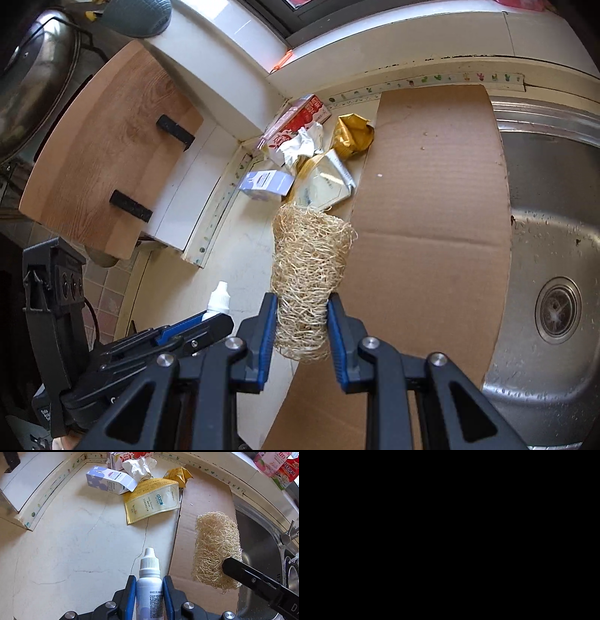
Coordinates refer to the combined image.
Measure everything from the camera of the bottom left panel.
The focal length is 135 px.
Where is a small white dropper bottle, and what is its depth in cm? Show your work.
Pixel: (150, 595)
Edge pixels: (136, 587), (162, 587)
Span in pixels = 162 - 136 = 26 px
Physical span ≈ 2.2 cm
Distance = focal length × physical span / span in pixels = 135 × 2.2 / 26 = 11.4 cm
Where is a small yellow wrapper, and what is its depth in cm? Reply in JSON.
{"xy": [177, 475], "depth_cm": 26.0}
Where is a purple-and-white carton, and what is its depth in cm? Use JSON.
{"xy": [109, 482], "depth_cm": 24.4}
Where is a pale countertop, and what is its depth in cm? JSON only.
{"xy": [65, 555], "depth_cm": 20.5}
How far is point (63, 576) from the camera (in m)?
0.19
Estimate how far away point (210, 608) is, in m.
0.20
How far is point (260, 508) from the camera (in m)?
0.37
